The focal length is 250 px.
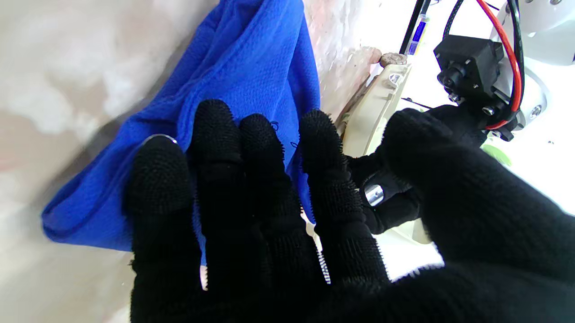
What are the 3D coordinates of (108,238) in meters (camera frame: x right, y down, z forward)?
(-0.072, 0.031, 0.097)

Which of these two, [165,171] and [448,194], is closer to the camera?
[448,194]

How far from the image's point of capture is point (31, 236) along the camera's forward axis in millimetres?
93

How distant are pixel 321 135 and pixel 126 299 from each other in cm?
16.1

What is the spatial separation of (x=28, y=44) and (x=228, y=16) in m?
0.073

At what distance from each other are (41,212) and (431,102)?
135.0 cm

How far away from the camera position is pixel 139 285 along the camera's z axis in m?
0.080

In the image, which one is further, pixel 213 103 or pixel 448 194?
pixel 213 103

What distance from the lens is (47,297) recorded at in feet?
0.356

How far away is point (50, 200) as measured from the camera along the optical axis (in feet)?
0.305

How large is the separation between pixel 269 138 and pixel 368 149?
348 mm

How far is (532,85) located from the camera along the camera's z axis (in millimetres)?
198

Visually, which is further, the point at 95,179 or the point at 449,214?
the point at 95,179

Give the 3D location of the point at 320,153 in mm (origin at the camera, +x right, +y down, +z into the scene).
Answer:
(14, -4, 109)

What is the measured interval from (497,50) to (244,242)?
234 mm

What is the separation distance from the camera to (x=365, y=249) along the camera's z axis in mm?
92

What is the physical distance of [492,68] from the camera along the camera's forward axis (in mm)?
192

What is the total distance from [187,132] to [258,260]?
57mm

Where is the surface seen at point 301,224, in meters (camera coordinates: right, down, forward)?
(0.005, 0.026, 0.101)

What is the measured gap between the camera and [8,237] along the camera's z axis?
0.285ft

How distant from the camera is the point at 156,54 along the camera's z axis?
10.8 cm
